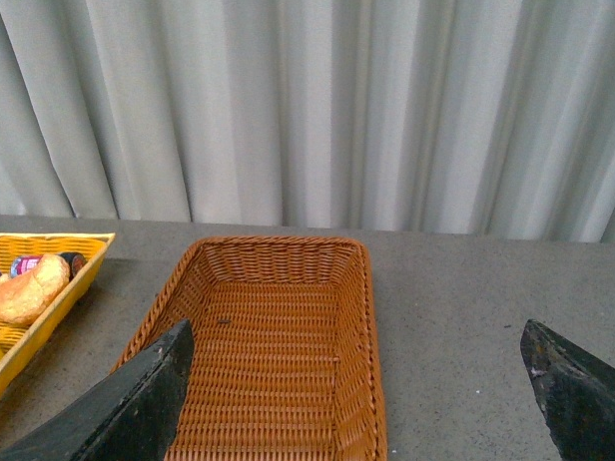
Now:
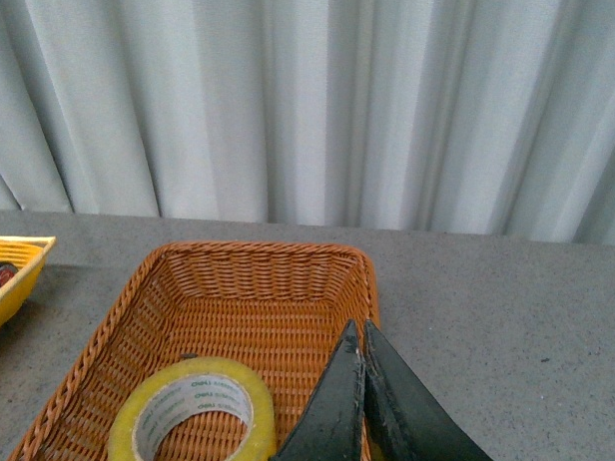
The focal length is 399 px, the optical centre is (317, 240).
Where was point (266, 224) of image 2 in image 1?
[280, 227]
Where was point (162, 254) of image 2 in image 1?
[200, 246]
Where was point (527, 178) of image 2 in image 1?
[501, 185]
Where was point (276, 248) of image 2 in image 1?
[291, 241]
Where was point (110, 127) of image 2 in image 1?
[155, 146]
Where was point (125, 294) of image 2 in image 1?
[175, 273]
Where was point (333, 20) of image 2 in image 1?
[336, 60]
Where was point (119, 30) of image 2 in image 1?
[166, 70]
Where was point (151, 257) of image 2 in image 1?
[193, 248]
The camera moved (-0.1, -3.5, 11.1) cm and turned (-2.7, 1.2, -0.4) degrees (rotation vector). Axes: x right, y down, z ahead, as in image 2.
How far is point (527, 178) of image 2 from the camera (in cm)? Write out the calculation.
Same point in image 1: (501, 185)
Lens distortion: small
With the camera's turn undone = (501, 185) rotated by (2.7, -1.2, 0.4) degrees = (493, 168)
Disparity in x = 493 − 527 = -34 px
Pixels from centre = 493 − 317 = 176 px
Depth = (focal length × move right − pixels from centre × move ahead) / disparity = (399 × (-0.1) − 176 × 11.1) / (-34) = (-39.9 − 1953.6) / (-34) = -1993.5 / (-34) = 58.6 cm
